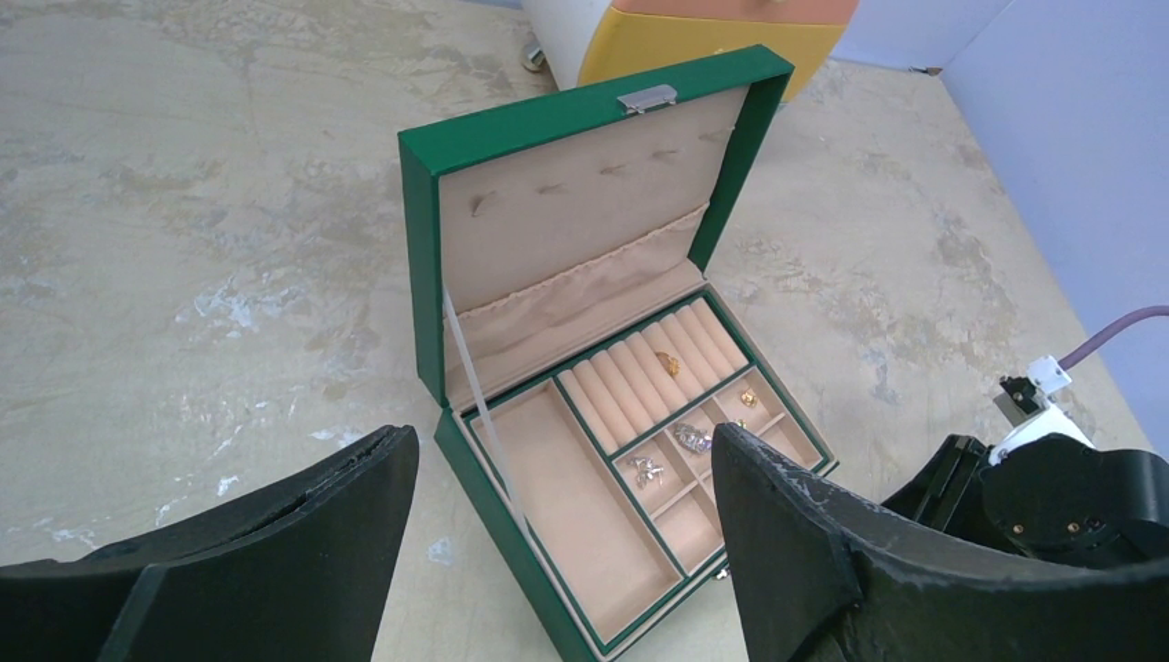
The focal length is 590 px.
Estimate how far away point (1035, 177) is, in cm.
76.4
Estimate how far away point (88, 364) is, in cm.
35.1
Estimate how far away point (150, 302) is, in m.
0.377
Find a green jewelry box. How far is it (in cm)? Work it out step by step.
Position in the image: (570, 186)
Endpoints: (590, 86), (650, 626)
Size in pixels = √((650 - 590)² + (626 - 86)²) = 543 px
Actual size ≈ 28.9 cm
Distance = focal length · actual size / size in pixels = 590 · 28.9 / 543 = 31.4 cm
